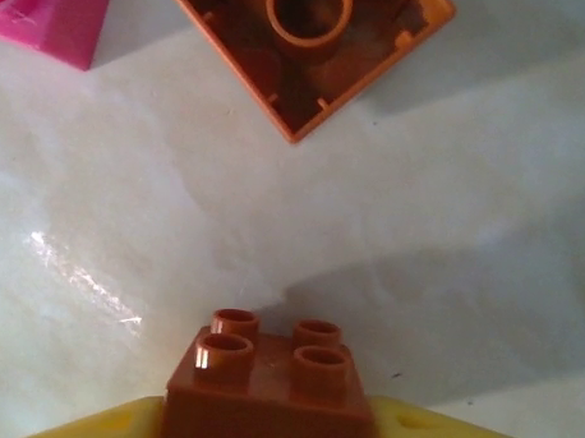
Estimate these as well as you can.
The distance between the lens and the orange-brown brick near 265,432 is 7.5 centimetres.
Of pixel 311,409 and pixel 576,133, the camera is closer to pixel 311,409.
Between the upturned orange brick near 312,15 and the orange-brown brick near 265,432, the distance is 7.1 centimetres.
